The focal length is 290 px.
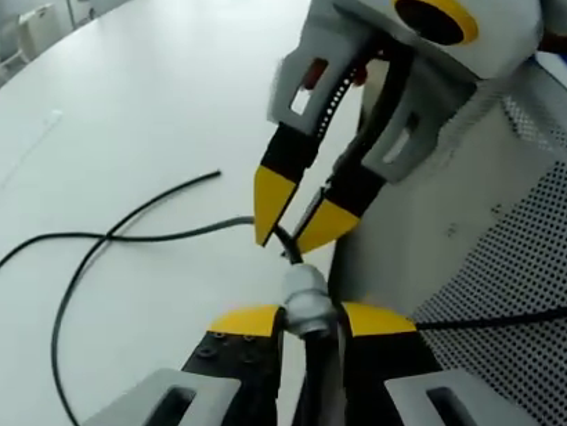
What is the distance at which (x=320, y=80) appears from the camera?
0.117 metres

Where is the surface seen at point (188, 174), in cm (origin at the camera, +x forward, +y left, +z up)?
(35.7, 12.1, 4.6)

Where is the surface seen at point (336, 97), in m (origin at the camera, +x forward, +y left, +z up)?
(0.124, -0.024, 0.052)

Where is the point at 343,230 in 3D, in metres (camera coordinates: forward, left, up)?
(0.142, -0.029, -0.009)

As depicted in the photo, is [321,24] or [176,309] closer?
[321,24]

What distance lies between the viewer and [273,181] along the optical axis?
0.139 metres

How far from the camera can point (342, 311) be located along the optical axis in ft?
0.351

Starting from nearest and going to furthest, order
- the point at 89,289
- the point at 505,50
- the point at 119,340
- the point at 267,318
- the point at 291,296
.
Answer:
the point at 505,50, the point at 267,318, the point at 291,296, the point at 119,340, the point at 89,289

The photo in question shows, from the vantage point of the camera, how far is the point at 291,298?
12.2 cm

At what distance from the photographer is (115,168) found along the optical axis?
365 mm

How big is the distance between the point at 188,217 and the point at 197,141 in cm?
12.8

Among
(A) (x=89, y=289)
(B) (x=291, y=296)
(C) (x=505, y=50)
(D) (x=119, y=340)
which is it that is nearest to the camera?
(C) (x=505, y=50)

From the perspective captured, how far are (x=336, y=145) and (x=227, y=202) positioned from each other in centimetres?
16.6

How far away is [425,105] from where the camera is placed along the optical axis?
110 millimetres

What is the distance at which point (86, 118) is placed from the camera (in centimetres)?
43.8

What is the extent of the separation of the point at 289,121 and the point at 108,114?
0.468m

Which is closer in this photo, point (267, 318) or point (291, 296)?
point (267, 318)

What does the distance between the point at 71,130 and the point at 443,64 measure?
56.8 cm

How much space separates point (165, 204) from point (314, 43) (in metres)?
0.278

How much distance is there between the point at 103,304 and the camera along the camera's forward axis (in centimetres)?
25.7

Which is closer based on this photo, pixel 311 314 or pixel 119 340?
pixel 311 314

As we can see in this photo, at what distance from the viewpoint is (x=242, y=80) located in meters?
0.486

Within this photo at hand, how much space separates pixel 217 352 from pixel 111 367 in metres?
0.236
